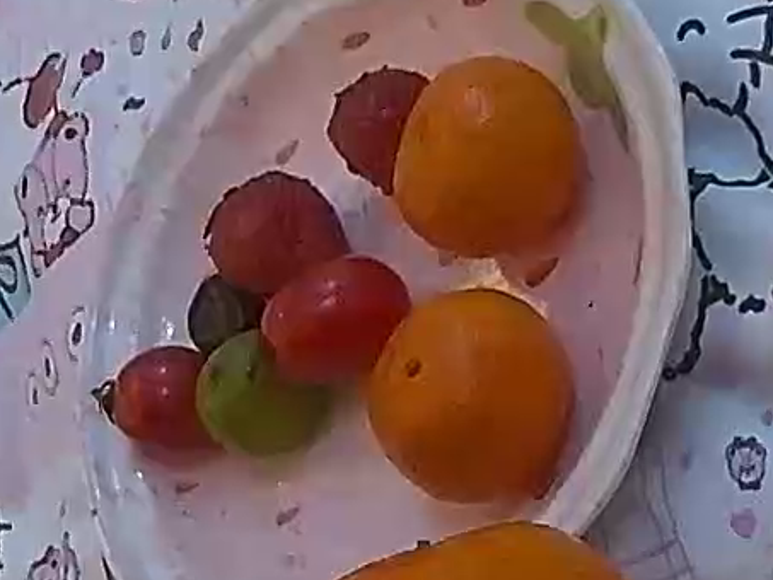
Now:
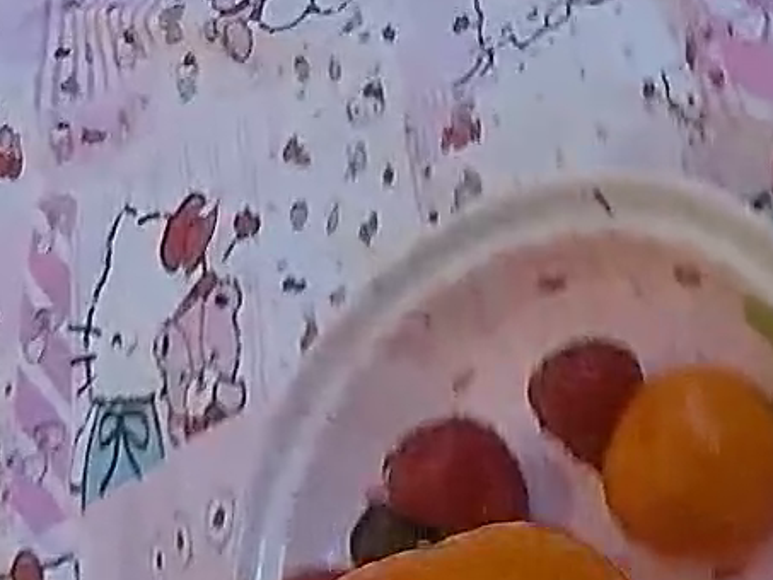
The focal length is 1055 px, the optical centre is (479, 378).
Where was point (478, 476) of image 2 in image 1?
[291, 222]
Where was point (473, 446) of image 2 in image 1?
[286, 198]
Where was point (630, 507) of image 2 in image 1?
[424, 217]
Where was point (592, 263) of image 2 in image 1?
[392, 11]
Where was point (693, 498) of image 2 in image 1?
[474, 179]
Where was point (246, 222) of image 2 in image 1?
[91, 60]
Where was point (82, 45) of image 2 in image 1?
out of view
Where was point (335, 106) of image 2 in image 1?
out of view
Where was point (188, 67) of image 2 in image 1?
out of view
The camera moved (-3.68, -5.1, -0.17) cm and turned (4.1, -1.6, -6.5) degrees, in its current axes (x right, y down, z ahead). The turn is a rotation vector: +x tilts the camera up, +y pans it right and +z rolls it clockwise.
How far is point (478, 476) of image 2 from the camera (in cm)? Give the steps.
In image 1: (291, 222)
Lens distortion: small
Without the rotation = (291, 222) rotated by (-4.1, 1.6, 6.5) degrees = (337, 281)
Disparity in y = 281 - 476 = -195 px
Pixels from centre = 281 - 378 = -97 px
Depth = (focal length * move down - pixels from centre * move ahead) / disparity = (1055 * (-5.1) - (-97) * (-0.17)) / (-195) = (-5380.5 - 16.49) / (-195) = -5396.99 / (-195) = 27.7 cm
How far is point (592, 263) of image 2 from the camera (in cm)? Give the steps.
In image 1: (392, 11)
Lens distortion: too large to triangulate
Depth by eye ~ 28.2 cm
